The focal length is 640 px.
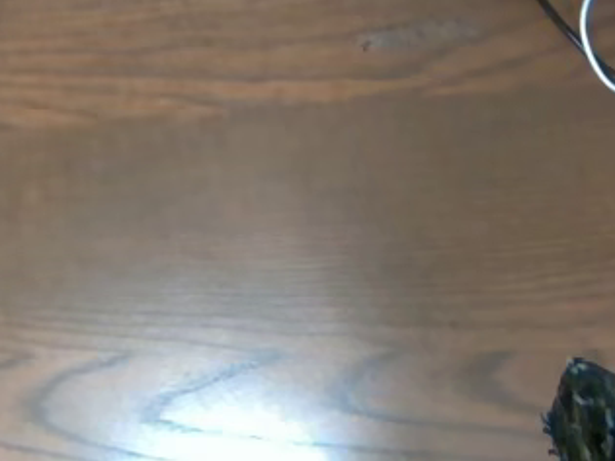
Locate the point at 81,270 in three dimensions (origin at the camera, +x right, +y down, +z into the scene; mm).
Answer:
(-177, 32, 476)

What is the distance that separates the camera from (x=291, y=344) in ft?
1.542

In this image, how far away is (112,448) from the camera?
47.6cm

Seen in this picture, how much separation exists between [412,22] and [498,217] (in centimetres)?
15.2

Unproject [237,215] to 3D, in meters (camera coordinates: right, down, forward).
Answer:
(-0.054, -0.011, 0.472)

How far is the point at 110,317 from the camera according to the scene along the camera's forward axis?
47.6 cm

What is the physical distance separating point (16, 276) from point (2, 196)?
0.065 metres

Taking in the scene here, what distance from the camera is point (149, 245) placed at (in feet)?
1.556

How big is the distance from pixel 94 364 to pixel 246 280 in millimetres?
137

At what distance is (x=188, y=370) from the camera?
473 millimetres

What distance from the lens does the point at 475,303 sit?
0.465m

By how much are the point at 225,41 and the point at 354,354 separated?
0.821 feet

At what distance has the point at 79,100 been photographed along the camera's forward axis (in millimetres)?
477

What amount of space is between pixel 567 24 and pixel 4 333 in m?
0.476

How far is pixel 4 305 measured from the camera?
0.479 metres

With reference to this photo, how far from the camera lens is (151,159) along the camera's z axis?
0.474 m

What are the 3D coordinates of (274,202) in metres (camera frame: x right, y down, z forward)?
(-0.026, -0.021, 0.471)

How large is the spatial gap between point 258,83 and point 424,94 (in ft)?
0.394
